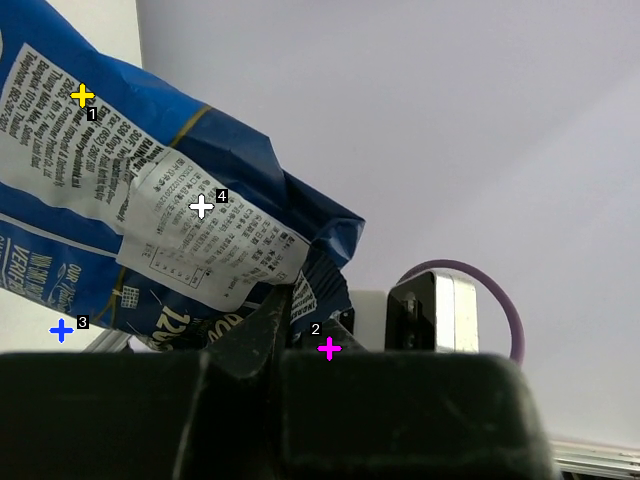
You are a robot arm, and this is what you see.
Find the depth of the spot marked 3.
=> around 40.8 cm
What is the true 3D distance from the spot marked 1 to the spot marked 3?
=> around 36.8 cm
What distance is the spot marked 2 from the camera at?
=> around 8.1 cm
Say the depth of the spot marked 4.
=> around 13.3 cm
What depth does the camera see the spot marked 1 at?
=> around 12.4 cm
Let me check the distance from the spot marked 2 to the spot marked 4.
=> around 7.5 cm
